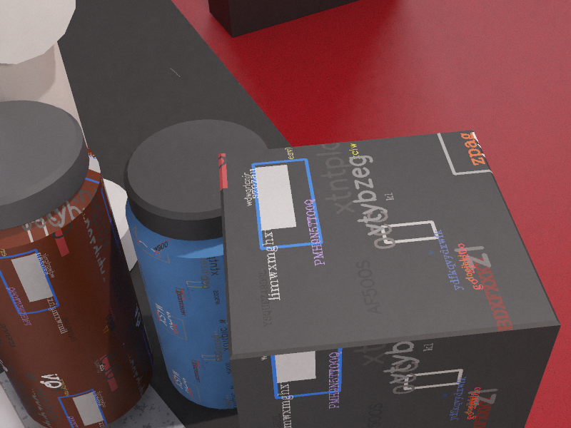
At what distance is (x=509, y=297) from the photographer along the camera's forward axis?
166 mm

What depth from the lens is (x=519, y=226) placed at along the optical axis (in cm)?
135.8

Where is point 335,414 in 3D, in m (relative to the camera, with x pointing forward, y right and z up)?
(0.178, 0.012, -0.048)

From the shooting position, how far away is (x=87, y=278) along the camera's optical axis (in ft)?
0.972

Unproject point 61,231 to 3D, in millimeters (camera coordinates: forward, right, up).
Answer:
(274, -82, -6)

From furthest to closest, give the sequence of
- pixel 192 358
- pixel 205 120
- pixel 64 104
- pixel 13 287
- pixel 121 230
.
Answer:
pixel 121 230 > pixel 64 104 > pixel 192 358 > pixel 205 120 > pixel 13 287

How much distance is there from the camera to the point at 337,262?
0.176m

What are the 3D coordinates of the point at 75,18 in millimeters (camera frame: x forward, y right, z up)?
(651, -183, 170)

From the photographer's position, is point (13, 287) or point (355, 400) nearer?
point (355, 400)

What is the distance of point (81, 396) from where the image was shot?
0.337 metres

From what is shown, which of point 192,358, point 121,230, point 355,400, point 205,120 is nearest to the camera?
point 355,400

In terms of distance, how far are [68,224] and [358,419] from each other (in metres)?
0.143

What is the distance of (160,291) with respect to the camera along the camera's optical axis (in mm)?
310

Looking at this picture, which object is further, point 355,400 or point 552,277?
point 552,277

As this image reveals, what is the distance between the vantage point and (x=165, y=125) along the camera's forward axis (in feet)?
1.762

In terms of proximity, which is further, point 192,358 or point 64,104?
point 64,104

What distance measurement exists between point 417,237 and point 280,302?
38mm

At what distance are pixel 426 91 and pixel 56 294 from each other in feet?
4.812

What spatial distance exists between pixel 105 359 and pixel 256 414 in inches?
6.78

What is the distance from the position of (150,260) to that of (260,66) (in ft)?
4.957

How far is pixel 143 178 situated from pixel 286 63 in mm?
1521

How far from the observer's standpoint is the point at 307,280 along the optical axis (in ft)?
0.564

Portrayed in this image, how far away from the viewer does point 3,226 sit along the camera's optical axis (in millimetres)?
263
